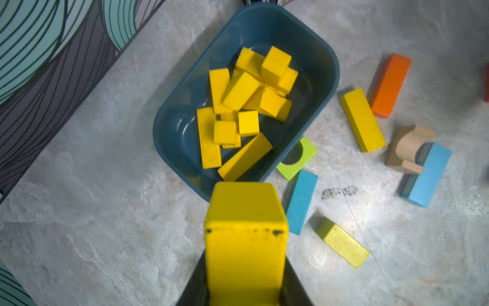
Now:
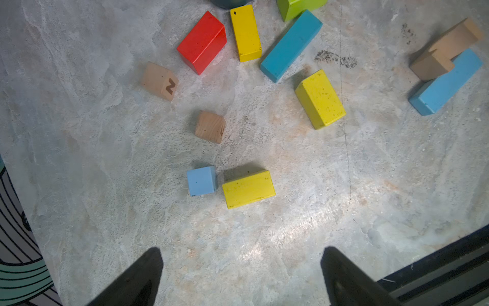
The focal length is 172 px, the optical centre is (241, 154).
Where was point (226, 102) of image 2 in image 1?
hidden
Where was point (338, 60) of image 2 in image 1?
[340, 192]
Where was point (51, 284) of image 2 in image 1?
out of view
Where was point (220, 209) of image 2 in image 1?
out of view
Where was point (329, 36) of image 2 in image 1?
[326, 175]
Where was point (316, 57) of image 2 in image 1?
[322, 197]
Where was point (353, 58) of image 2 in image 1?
[352, 186]
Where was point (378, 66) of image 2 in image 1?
[375, 184]
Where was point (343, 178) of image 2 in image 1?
[385, 290]
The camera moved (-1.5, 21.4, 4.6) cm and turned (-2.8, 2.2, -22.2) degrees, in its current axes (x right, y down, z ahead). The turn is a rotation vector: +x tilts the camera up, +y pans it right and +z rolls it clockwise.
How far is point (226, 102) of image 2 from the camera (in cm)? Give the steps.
In image 1: hidden, so can't triangulate
Estimated depth ≈ 23.3 cm
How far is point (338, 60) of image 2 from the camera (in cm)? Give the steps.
In image 1: (340, 192)
Lens distortion: small, but non-square pixels can throw off triangulation
Estimated depth ≈ 23.1 cm
